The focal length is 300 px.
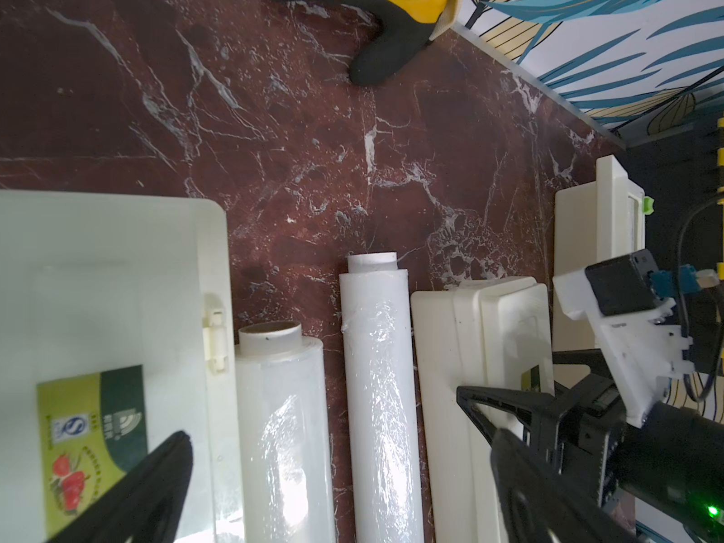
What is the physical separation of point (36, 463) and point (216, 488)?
0.06 metres

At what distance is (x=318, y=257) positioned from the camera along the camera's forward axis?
0.827 ft

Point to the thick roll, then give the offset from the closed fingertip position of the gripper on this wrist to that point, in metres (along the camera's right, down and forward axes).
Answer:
(283,422), offset (-0.038, 0.030, 0.074)

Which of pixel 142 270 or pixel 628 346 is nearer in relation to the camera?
pixel 142 270

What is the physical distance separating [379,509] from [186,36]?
344mm

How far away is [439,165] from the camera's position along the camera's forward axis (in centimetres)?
33.7

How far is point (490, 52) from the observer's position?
1.397 feet

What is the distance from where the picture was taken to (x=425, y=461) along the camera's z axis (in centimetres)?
31.1

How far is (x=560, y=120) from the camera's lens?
0.49m

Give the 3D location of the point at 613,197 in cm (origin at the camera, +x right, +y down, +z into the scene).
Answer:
(27.2, -7.6, 35.2)

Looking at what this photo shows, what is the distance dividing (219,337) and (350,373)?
0.392 feet

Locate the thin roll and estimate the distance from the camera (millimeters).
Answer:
(382, 376), 221 millimeters

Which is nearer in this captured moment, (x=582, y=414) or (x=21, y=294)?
(x=21, y=294)

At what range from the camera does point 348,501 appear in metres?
0.26

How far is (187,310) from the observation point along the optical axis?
4.65 inches

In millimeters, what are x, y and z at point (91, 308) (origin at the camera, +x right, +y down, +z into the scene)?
(-97, 12, 101)

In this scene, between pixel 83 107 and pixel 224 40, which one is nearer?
pixel 83 107

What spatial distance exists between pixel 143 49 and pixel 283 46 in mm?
101

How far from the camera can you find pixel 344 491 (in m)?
0.26
